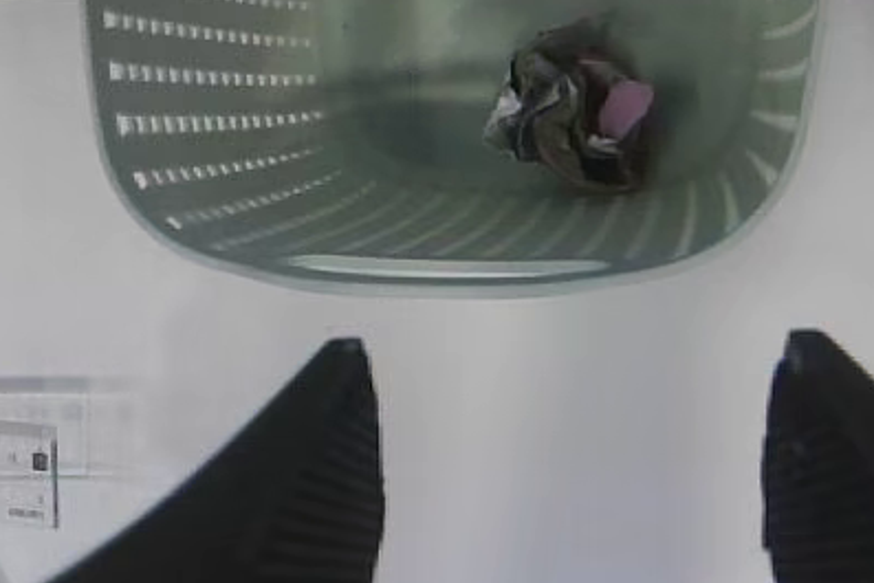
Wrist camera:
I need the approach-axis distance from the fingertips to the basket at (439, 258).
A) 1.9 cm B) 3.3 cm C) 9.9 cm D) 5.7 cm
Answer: C
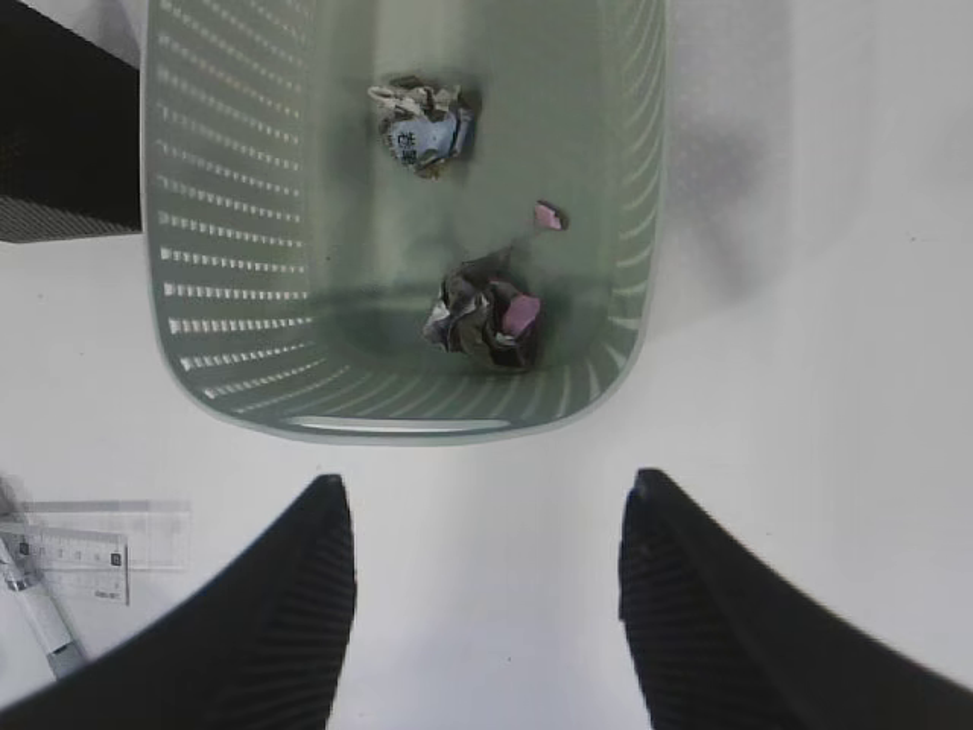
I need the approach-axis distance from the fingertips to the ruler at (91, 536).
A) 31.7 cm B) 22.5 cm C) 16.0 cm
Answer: C
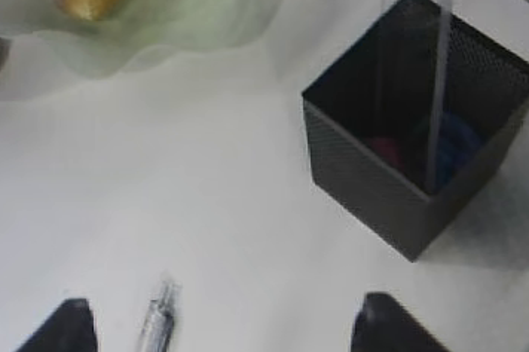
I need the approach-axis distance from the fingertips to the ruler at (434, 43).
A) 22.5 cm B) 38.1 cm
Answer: A
